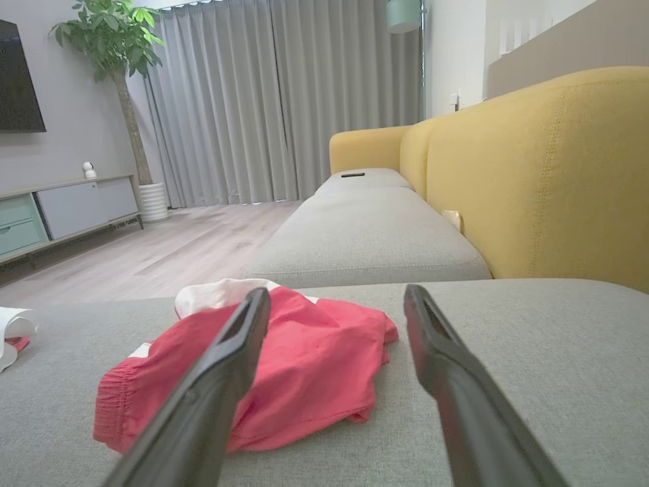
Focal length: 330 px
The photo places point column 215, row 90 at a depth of 3.8 m.
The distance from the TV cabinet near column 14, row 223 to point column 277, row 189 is 2.5 m.
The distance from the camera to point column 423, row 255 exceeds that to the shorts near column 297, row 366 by 0.5 m.
